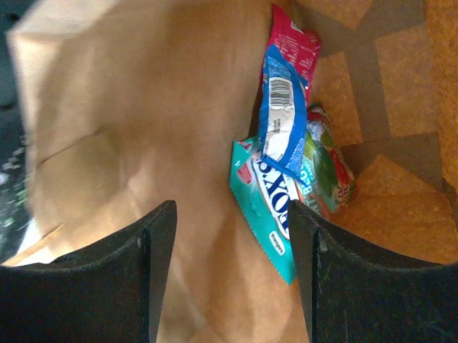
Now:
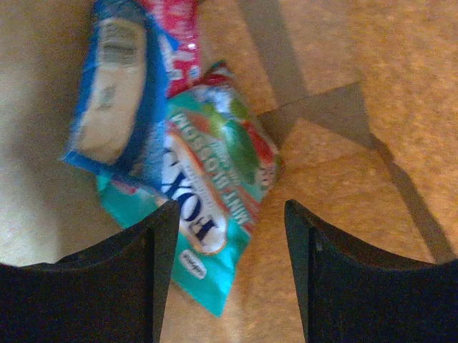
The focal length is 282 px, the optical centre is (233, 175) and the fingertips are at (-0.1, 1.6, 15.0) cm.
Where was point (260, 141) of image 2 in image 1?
[340, 166]
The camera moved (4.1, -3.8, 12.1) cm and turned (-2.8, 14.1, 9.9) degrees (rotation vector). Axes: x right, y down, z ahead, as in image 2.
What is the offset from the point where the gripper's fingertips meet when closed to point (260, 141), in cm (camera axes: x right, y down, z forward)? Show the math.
In image 1: (340, 166)
Lens distortion: small
Without the rotation = (340, 166) rotated by (2.8, -14.1, -9.9) degrees = (263, 142)
Shift in x = 263 - 260 = 3 px, too small to triangulate
Depth by eye ≈ 25.6 cm
Right of the camera = (x - centre x) · depth / focal length = (260 - 233) · 25.6 / 282 = 2.5 cm
Down from the camera = (y - centre y) · depth / focal length = (141 - 175) · 25.6 / 282 = -3.1 cm
Offset = (right, down, depth) - fingertips = (2.5, -3.1, 25.6) - (-0.1, 1.6, 15.0) = (2.6, -4.7, 10.6) cm
Between the fingers? no
